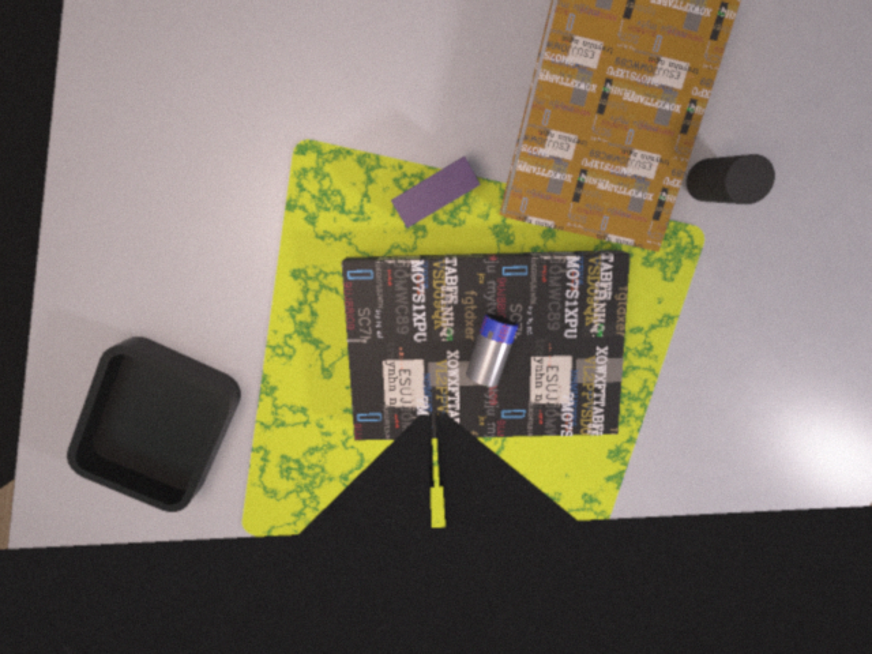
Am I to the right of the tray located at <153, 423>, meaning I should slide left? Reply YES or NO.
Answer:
YES.
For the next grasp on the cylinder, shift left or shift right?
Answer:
Right.
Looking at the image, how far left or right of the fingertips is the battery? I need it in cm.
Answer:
Right by 4.7 centimeters.
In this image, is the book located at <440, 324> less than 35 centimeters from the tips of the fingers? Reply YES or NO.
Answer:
YES.
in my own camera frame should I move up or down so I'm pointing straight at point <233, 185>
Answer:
Up.
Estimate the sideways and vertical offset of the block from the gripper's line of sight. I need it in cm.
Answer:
Right by 0.6 centimeters / up by 5.7 centimeters.
